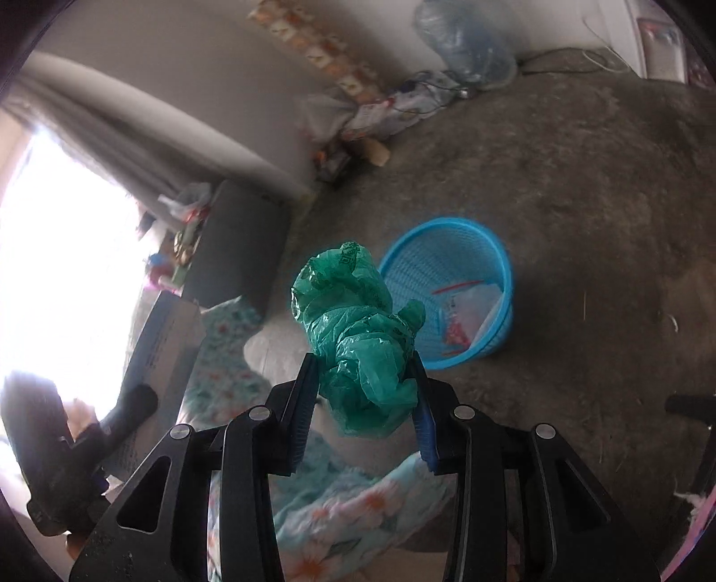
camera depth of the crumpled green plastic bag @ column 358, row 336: 0.113 metres.
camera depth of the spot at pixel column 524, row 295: 0.516 metres.
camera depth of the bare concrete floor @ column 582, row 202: 0.459 metres.
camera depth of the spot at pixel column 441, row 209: 0.729 metres.
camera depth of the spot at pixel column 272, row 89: 0.969 metres.
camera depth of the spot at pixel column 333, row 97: 1.025 metres.
